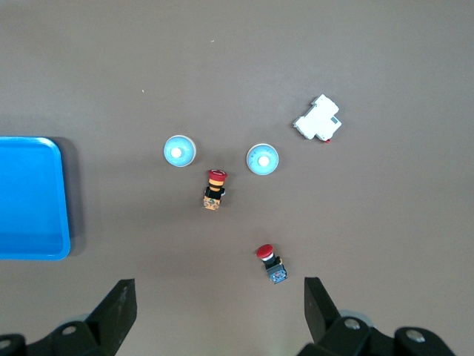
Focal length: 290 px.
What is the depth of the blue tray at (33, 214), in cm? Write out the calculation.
True size ≈ 26.2 cm
Edges: (35, 137), (35, 259)
Size in the image = 259 - 137 = 122 px
Depth = focal length * true size / size in the image = 290 * 26.2 / 122 = 62.3 cm
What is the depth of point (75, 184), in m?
0.61
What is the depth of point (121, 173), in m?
0.60
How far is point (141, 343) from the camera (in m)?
0.68
